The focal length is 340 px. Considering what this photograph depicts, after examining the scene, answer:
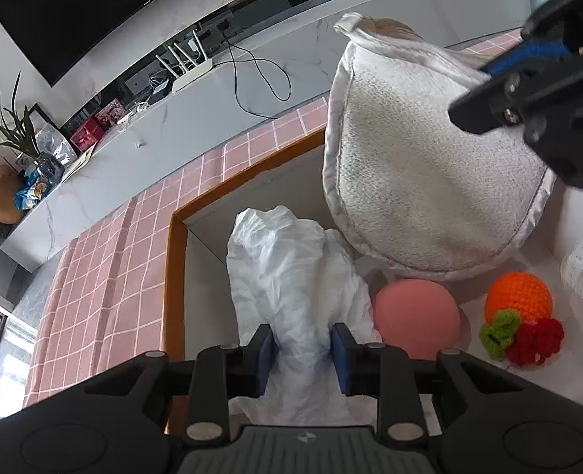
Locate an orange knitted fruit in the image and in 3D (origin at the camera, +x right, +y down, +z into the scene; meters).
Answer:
(518,298), at (0.117, 0.031, 0.147)

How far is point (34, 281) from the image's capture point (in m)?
1.659

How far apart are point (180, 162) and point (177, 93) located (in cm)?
31.8

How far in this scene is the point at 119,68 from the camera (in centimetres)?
128.4

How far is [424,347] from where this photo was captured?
0.159 meters

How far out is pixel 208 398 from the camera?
73 millimetres

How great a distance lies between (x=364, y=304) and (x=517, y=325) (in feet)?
0.263

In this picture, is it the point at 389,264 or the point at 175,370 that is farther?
the point at 389,264

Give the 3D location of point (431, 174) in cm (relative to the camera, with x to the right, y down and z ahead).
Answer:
(6.5, -3.0, 14.9)

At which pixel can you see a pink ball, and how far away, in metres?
(415, 318), 0.163 metres

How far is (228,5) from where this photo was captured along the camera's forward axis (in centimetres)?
117.6

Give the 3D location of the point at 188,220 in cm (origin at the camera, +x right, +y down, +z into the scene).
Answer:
(-6.1, -1.0, 19.6)

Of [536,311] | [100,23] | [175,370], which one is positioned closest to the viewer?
[175,370]

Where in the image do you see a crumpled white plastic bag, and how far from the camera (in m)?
(291, 275), 0.147 m

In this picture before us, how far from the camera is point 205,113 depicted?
1.273 metres

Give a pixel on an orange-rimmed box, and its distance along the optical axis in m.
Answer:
(172, 275), 0.163 m

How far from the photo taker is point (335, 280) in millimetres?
155

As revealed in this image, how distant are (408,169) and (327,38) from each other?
119.3 centimetres

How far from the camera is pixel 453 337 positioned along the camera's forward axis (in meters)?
0.164

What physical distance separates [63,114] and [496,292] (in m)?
1.875

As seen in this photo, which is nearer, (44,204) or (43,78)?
(43,78)
